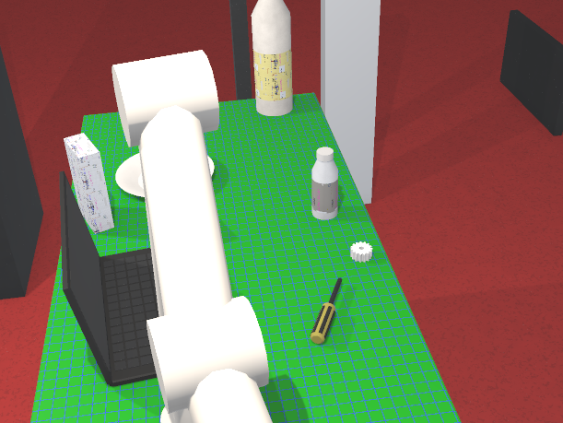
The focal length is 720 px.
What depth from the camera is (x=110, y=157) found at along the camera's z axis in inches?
61.94

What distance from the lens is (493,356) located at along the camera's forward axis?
7.509 feet

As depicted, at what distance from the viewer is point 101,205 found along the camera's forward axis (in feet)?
4.312

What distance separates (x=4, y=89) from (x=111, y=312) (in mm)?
1736

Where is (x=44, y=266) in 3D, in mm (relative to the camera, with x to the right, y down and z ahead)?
(-902, 211, 2724)

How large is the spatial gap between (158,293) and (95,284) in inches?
16.31

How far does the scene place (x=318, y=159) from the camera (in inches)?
51.04

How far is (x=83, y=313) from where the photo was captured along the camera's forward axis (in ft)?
3.134

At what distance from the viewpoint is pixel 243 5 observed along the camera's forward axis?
2.498 meters

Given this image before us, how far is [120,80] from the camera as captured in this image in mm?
529

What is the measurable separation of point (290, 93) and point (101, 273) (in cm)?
69.7

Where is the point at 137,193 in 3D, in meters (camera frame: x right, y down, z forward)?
(-0.284, -0.036, 1.419)

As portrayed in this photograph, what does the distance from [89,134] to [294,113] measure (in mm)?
482

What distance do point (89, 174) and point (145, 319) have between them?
0.997ft

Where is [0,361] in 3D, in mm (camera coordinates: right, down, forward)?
(-913, 488, 2322)

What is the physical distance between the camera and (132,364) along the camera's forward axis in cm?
104.5

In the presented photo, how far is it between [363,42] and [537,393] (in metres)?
1.305

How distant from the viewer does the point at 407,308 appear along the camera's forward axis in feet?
3.764
